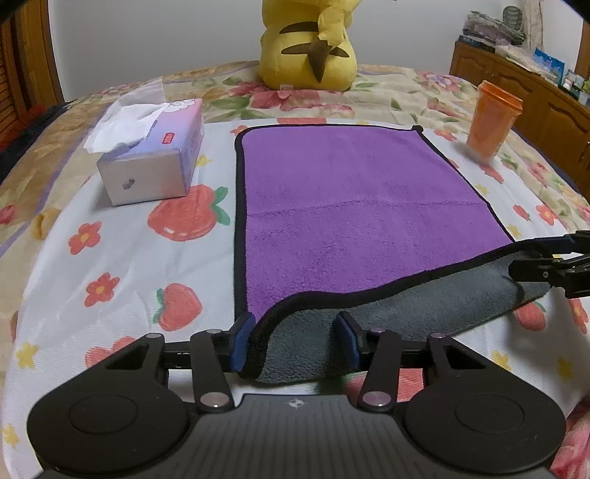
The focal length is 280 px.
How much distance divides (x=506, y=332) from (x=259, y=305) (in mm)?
203

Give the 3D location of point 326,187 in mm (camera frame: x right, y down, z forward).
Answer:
(28, -68, 268)

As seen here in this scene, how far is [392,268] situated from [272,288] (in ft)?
0.311

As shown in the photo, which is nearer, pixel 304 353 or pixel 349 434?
pixel 349 434

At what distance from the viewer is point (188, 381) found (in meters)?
0.144

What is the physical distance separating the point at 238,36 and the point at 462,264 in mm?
1588

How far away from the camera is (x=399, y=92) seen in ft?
2.026

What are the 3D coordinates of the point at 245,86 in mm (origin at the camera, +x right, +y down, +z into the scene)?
(-130, -414, 572)

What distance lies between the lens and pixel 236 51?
46.85 inches

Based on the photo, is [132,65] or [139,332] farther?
[132,65]

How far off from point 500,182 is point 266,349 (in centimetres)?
42.8

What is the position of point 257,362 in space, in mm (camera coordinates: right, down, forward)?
(-20, 53, 128)

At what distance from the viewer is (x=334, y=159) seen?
307mm

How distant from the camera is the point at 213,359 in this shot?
79 millimetres

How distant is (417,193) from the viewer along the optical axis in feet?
0.907

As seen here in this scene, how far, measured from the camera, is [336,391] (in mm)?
148

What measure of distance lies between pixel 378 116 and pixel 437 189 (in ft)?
0.922

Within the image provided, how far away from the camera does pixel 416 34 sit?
1.199m

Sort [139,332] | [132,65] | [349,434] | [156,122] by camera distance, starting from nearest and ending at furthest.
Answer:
1. [349,434]
2. [139,332]
3. [156,122]
4. [132,65]

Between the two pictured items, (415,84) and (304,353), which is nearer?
(304,353)

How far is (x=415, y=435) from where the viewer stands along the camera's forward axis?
0.045 meters

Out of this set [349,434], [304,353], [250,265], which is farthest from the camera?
[250,265]

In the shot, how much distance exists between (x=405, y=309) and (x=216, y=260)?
14.2cm
